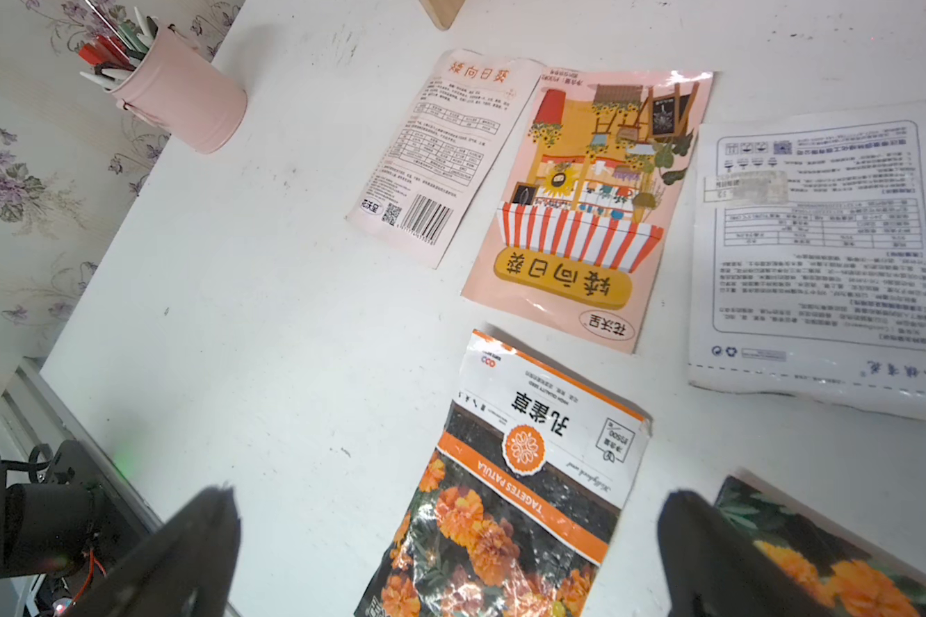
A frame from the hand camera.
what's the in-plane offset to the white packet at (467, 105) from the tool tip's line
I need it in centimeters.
right: 2.2, up: 1.4

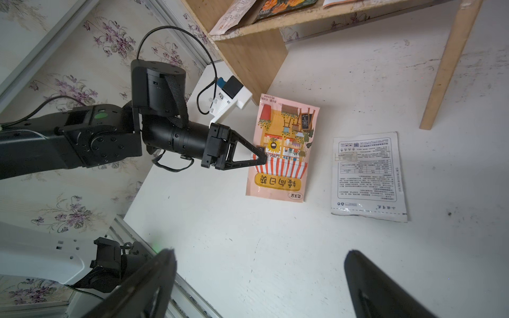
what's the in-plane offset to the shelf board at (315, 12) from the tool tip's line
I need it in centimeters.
right: 7.4, up: 14.2

